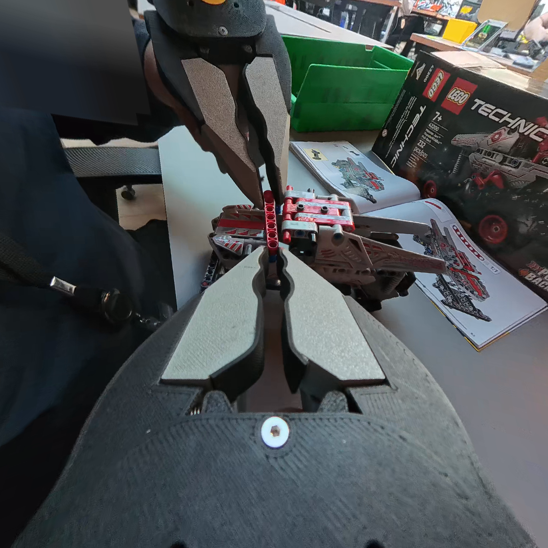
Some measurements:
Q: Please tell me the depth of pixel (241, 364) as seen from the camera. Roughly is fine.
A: It's about 7 cm away.
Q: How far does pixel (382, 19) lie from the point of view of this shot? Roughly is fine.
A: Pixel (382, 19) sits about 255 cm away.
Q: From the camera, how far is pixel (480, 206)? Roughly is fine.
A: Roughly 29 cm from the viewpoint.
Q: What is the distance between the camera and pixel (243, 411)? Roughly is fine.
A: It's about 16 cm away.
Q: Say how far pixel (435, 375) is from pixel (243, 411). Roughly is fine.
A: The distance is about 16 cm.
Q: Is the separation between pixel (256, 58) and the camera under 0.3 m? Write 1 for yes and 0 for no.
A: 1
